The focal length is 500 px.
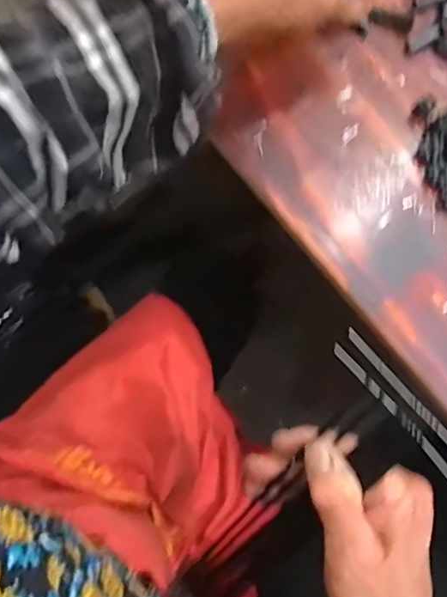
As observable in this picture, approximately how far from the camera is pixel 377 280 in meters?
0.348

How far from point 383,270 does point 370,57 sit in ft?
0.606

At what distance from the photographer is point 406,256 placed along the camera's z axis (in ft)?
1.141

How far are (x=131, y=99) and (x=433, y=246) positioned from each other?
0.746 ft

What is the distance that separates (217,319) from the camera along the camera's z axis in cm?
124.9

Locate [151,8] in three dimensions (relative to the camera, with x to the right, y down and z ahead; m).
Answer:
(-0.038, -0.160, 0.274)

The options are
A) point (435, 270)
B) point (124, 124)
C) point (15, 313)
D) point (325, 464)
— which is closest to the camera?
point (325, 464)

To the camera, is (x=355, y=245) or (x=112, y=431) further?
(x=112, y=431)

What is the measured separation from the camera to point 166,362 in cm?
52.9

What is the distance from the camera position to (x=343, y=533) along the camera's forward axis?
247mm

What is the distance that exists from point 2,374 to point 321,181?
2.861 feet

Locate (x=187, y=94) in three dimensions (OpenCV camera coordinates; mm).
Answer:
(-20, -122, 298)

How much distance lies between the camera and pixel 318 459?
0.266 metres

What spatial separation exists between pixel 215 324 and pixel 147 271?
21.1 cm

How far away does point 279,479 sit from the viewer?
0.965 ft

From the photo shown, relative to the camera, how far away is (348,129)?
370 mm

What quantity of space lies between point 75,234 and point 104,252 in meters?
0.074

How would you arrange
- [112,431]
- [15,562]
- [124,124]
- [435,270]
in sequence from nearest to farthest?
1. [15,562]
2. [124,124]
3. [435,270]
4. [112,431]

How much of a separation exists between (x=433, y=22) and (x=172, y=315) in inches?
15.18

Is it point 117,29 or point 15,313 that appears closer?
point 117,29

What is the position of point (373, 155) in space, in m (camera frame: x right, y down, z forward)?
(0.116, -0.110, 0.364)

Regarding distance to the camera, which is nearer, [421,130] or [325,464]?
[325,464]

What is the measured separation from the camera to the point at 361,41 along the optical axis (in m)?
0.394
